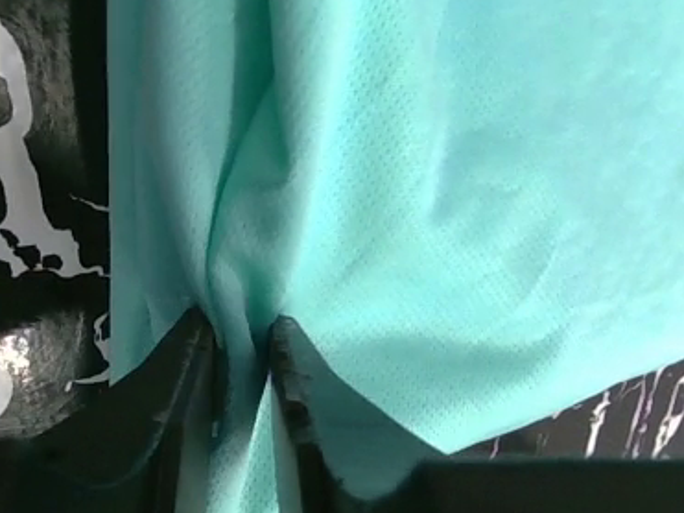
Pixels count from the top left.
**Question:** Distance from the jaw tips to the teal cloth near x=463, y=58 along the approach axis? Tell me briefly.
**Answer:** About 5.7 centimetres.

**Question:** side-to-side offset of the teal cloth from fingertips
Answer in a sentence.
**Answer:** My estimate is 5.0 centimetres right.

